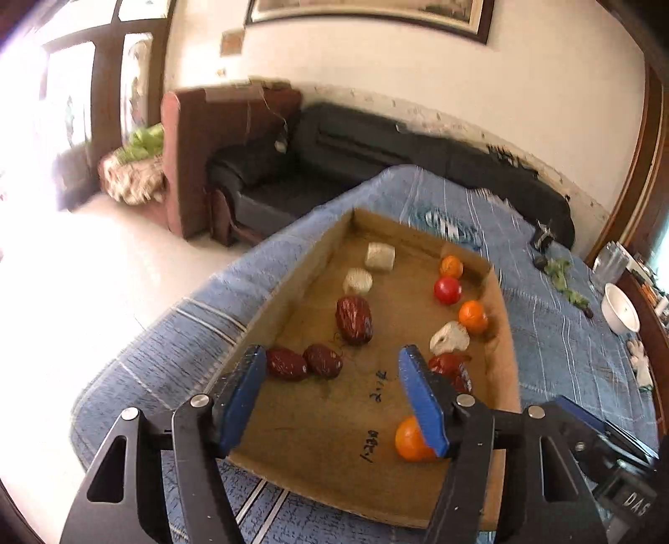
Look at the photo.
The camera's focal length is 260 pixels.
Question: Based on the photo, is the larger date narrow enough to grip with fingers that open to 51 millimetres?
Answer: Yes

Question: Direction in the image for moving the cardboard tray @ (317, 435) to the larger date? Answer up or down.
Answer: Up

